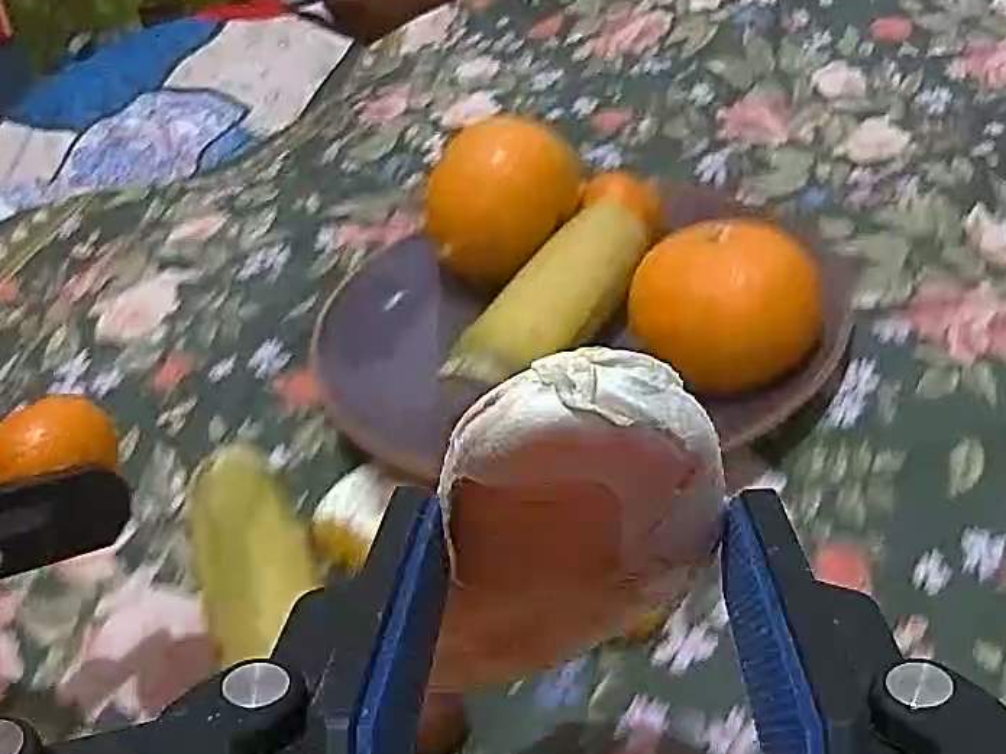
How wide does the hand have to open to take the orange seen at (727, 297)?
The orange seen at (727, 297): about 0.061 metres.
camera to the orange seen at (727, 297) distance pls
Depth: 0.270 metres.
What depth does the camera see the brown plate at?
Maybe 0.341 metres.
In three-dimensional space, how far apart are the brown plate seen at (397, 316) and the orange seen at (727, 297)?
approx 0.135 metres
